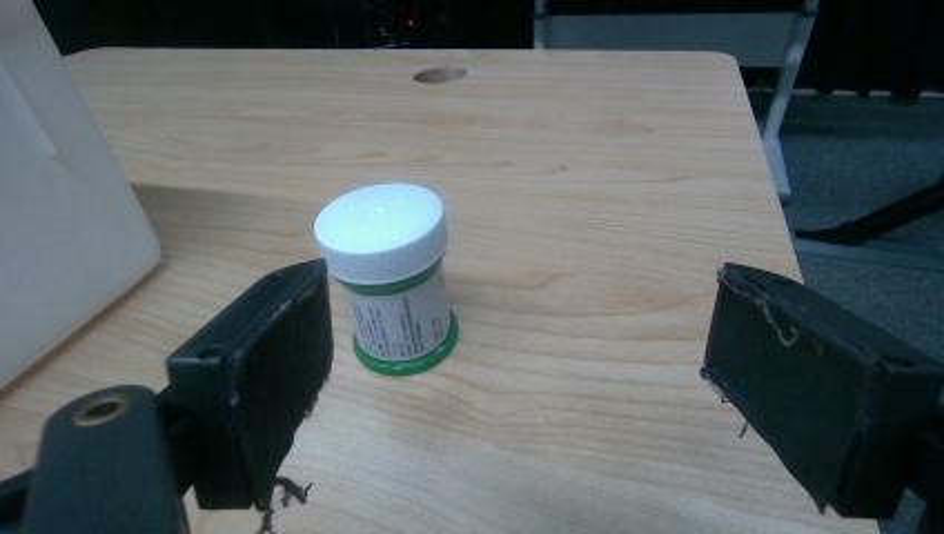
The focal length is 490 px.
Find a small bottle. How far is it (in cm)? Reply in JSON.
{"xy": [381, 223], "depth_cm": 14.7}
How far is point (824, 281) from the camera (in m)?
1.037
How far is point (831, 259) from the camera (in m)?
1.088
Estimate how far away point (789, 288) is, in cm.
8.0
